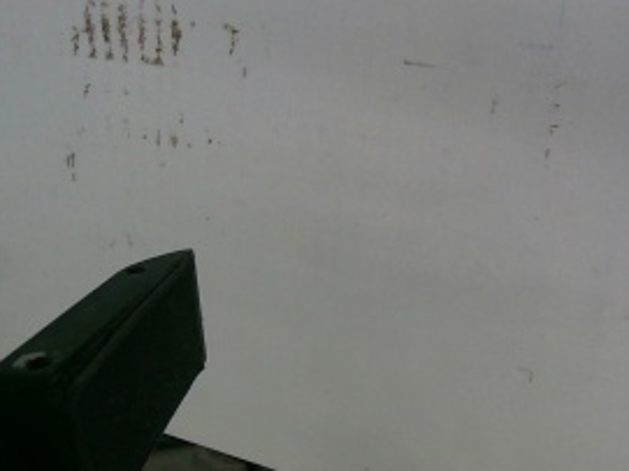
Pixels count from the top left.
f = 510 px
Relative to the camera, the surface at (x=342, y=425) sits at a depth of 11.1 inches.
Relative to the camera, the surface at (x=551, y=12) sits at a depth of 8.0 inches.
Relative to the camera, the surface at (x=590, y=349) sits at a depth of 8.6 inches.
